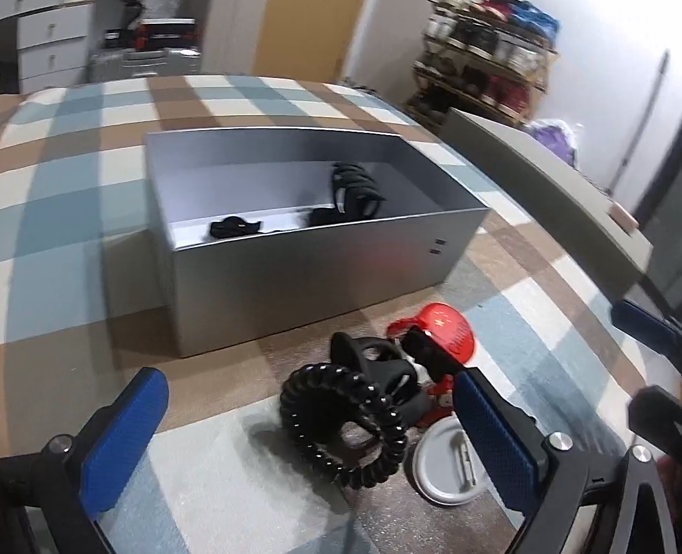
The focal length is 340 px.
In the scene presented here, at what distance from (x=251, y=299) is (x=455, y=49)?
1695mm

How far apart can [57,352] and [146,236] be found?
3.57 inches

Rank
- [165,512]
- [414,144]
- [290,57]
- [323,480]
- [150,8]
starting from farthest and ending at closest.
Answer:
[290,57] > [150,8] > [414,144] > [323,480] > [165,512]

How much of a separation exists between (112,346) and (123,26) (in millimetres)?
1917

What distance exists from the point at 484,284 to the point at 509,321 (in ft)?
0.120

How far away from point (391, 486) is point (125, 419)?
4.25 inches

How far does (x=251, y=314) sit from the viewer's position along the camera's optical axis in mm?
140

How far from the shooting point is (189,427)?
0.383ft

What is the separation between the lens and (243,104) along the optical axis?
0.379 metres

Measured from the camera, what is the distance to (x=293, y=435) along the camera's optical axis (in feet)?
0.403

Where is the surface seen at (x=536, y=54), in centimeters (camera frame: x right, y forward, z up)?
(85.1, 103.4, 92.5)

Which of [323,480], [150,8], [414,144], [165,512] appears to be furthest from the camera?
[150,8]

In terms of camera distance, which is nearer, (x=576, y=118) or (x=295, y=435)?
(x=295, y=435)

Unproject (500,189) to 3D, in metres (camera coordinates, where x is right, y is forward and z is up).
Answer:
(0.225, 0.428, 0.120)

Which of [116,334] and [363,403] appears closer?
[363,403]

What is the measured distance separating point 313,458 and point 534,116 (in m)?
1.718

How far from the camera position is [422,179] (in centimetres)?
23.3

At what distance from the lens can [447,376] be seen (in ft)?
0.463

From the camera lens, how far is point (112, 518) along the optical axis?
0.257ft

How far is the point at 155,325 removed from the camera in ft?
0.470

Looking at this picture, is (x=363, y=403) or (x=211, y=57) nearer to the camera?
(x=363, y=403)

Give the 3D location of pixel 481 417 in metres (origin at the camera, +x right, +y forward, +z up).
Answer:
(0.042, 0.088, -0.041)

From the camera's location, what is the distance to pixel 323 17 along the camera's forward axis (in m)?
1.823
